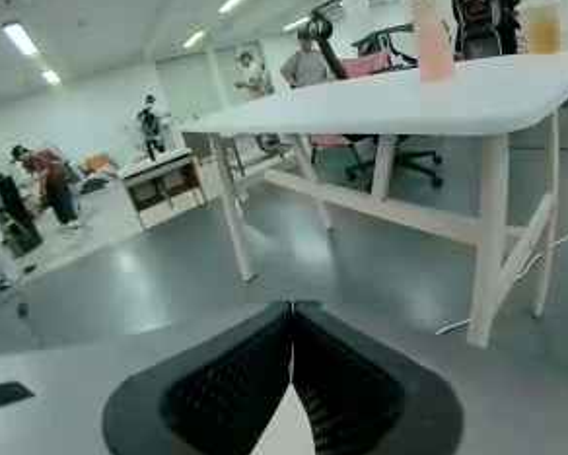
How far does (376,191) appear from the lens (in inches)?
28.18

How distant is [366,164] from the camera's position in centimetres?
193.9

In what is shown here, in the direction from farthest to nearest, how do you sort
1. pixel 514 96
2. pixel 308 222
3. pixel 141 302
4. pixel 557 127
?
pixel 308 222 → pixel 141 302 → pixel 557 127 → pixel 514 96

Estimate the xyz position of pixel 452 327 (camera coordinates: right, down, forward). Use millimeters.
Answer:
(498, 322, 825)

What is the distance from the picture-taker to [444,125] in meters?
0.189

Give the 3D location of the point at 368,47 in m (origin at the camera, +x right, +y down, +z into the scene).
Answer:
(0.827, -1.716, 2.419)

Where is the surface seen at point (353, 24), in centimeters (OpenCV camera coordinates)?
(79.1, -228.7, 276.8)

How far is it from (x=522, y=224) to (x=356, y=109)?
119.0cm

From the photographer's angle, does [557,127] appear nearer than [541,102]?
No

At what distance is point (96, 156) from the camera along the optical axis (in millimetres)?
4766

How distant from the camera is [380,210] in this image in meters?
0.738

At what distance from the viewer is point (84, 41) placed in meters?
3.519

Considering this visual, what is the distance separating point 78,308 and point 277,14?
5.046 m

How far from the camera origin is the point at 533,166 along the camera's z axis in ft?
4.521

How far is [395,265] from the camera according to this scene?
3.770 feet

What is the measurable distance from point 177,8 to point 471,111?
16.560ft

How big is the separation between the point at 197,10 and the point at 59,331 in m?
4.687

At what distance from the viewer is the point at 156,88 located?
4821mm

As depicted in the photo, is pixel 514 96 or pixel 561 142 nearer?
pixel 514 96

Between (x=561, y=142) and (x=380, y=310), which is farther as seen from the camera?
(x=561, y=142)

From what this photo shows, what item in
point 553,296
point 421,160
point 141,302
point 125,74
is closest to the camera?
point 553,296

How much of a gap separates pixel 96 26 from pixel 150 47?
101.4 cm

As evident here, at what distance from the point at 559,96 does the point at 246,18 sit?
5.247m
